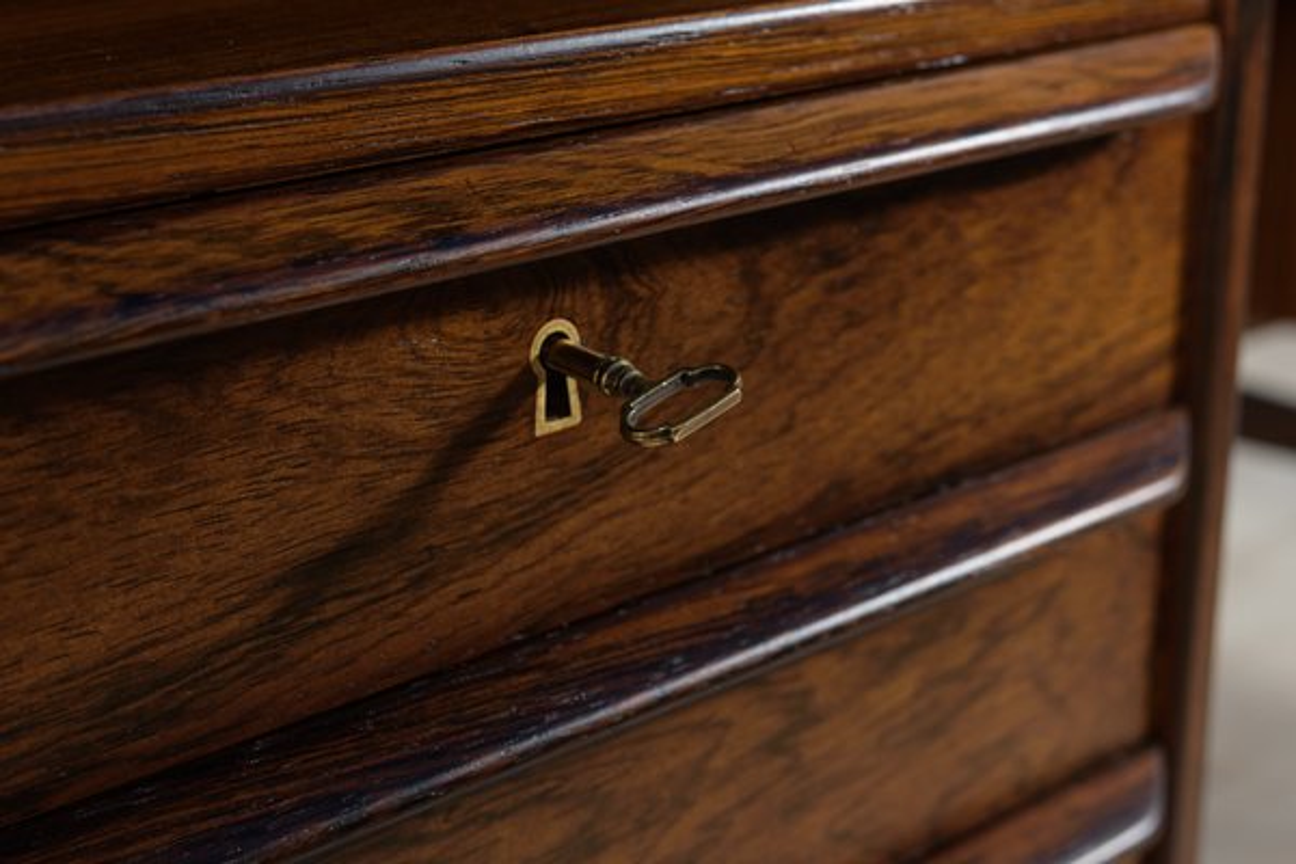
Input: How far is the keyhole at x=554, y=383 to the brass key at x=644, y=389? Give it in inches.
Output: 1.2 in.
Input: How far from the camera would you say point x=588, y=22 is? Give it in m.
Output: 0.573 m.
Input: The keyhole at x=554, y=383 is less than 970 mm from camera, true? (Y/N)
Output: Y.
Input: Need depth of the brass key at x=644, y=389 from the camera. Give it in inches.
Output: 22.7 in.
